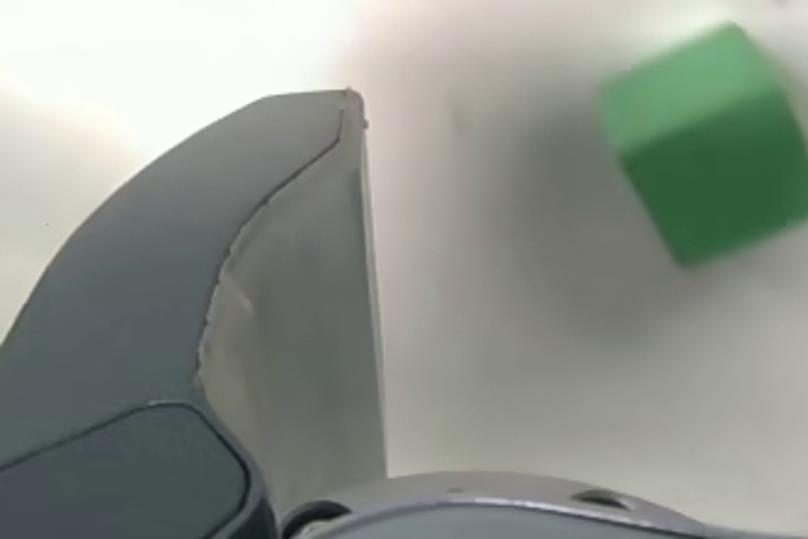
is the green cube @ (702, 127) thinner than 2 cm across
Options: No | Yes
Answer:
No
